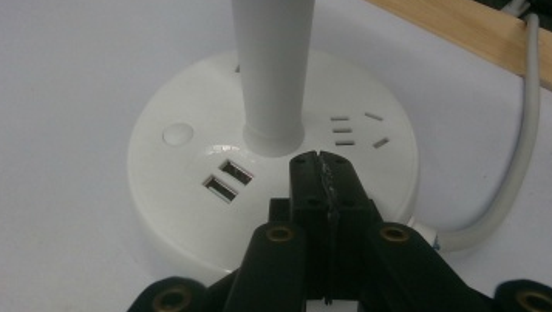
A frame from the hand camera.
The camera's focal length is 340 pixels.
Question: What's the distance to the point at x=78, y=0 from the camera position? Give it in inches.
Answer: Approx. 9.6 in.

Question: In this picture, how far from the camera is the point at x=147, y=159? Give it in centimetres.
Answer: Approx. 12.9 cm.

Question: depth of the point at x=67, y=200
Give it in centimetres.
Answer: Approx. 15.2 cm.

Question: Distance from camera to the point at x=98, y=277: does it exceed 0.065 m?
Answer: Yes.

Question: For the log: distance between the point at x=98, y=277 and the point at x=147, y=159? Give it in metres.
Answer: Approx. 0.051 m.

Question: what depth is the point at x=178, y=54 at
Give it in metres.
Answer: Approx. 0.209 m.

